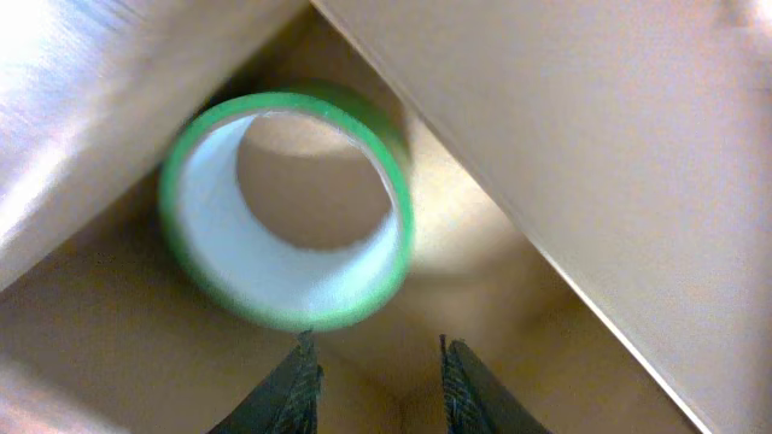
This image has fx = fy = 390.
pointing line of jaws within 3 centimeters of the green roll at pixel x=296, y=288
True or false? false
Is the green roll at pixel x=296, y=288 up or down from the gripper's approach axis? down
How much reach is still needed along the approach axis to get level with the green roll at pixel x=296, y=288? approximately 73 millimeters
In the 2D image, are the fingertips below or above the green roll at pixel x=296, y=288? below
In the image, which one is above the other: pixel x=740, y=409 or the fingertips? the fingertips
